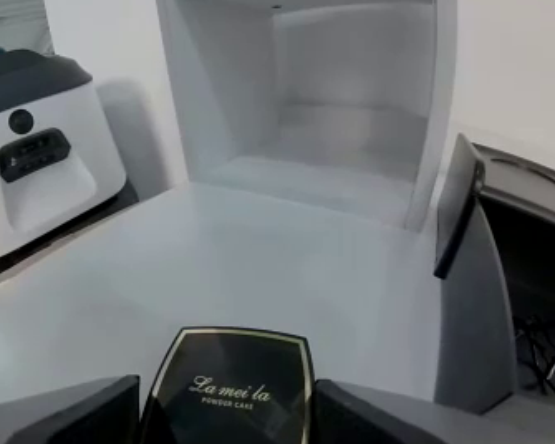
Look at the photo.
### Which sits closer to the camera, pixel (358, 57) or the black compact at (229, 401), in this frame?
The black compact at (229, 401) is nearer the lens.

